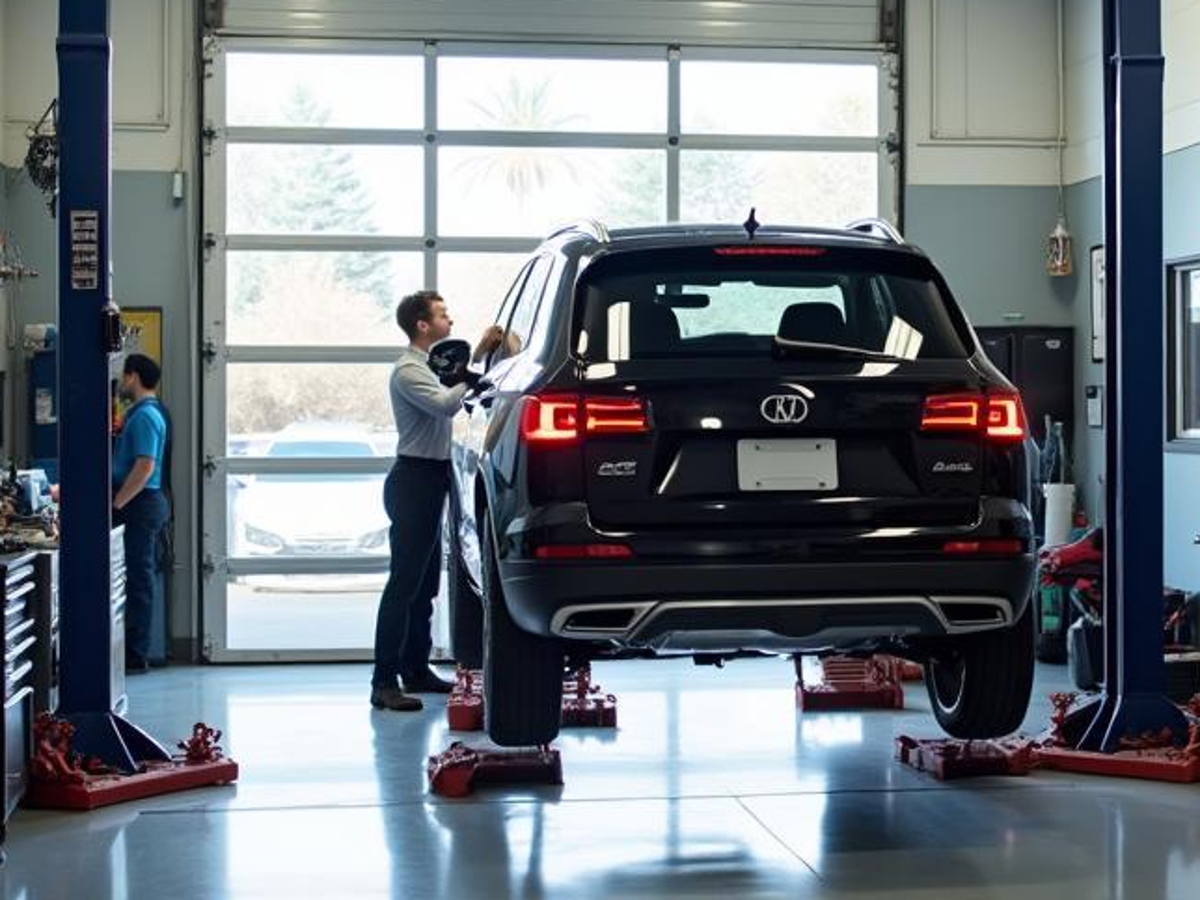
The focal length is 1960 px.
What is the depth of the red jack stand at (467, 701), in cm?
793.4
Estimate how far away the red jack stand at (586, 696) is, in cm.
816.4
